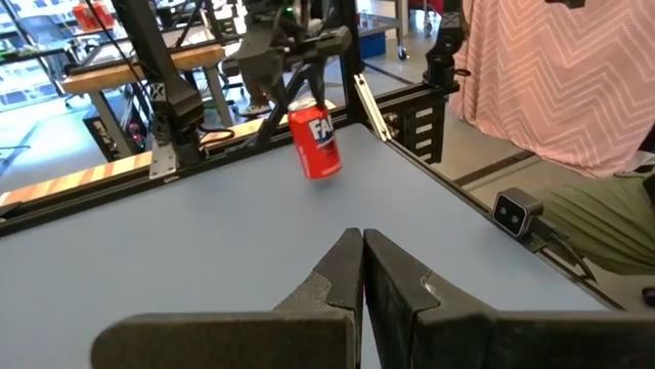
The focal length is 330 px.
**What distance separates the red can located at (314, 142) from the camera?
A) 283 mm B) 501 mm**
B) 501 mm

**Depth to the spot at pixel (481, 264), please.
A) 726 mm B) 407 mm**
B) 407 mm

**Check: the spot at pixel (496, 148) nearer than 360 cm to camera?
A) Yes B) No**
A) Yes

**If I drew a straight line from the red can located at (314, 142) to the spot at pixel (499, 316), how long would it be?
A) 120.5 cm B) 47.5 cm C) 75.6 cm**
B) 47.5 cm

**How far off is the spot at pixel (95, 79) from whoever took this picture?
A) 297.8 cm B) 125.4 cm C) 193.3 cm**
B) 125.4 cm

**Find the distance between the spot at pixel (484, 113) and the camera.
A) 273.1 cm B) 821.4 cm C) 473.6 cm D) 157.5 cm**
A) 273.1 cm

